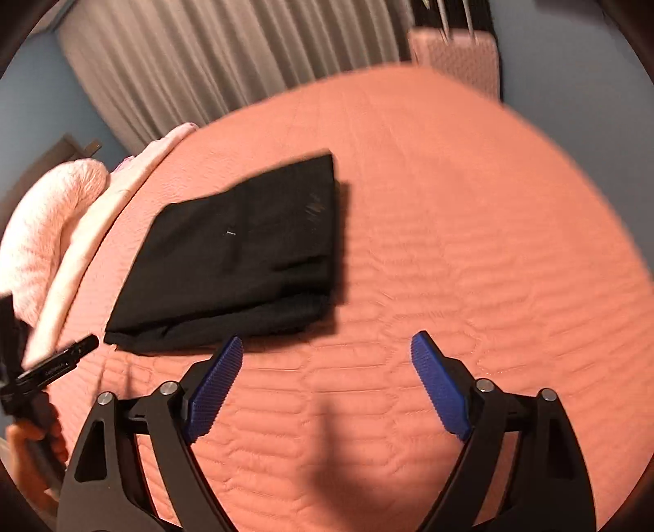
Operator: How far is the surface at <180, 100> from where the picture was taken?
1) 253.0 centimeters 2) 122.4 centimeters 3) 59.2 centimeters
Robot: 2
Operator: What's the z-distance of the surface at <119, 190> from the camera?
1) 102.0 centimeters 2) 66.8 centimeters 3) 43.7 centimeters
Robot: 2
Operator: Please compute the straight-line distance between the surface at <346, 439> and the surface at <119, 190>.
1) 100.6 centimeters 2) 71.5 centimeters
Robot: 1
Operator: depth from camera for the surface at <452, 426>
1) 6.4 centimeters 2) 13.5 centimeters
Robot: 1
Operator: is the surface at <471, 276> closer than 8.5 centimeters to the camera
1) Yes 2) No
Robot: 2
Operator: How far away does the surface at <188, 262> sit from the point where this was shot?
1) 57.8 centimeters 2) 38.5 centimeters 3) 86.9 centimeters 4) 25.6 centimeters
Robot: 4
